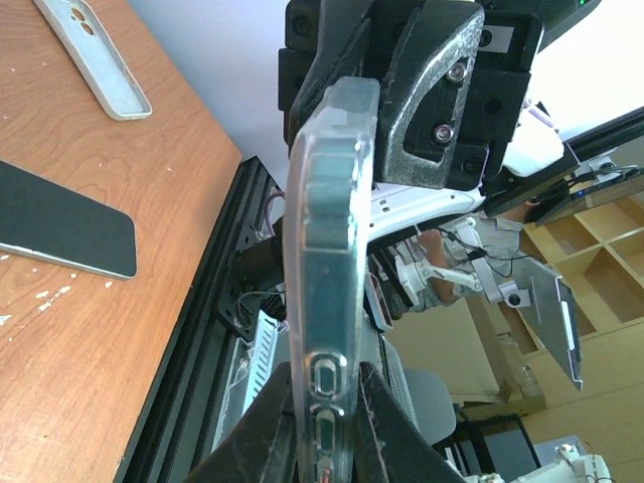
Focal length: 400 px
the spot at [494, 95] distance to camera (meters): 0.16
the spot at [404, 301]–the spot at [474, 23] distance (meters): 1.49
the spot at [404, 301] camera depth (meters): 1.56
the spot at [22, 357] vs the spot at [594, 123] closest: spot at [22, 357]
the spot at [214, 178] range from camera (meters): 0.60
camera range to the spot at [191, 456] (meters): 0.34
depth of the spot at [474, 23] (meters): 0.12
